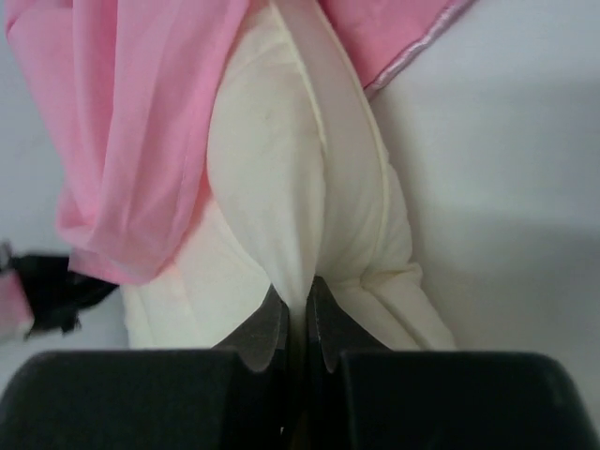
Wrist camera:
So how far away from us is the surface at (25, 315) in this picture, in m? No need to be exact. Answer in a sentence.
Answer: The camera is separated from the surface at (25, 315) by 0.27 meters.
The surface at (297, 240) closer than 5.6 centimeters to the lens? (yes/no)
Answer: no
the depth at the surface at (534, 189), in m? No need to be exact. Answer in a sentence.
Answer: Along the camera's viewing axis, the surface at (534, 189) is 0.13 meters out.
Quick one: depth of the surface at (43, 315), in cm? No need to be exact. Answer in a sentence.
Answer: The surface at (43, 315) sits 29 centimeters from the camera.
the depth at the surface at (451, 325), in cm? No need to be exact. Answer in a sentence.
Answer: Measured from the camera, the surface at (451, 325) is 16 centimeters away.
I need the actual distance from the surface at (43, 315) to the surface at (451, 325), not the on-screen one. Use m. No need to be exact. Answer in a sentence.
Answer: The surface at (451, 325) lies at a distance from the surface at (43, 315) of about 0.30 meters.
